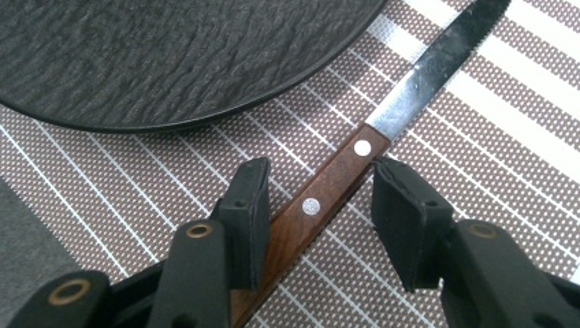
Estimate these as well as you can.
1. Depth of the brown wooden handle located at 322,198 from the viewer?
9.4 cm.
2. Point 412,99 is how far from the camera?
11.8 cm.
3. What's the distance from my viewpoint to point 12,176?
12.3 cm.
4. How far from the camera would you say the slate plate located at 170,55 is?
11.6 cm.
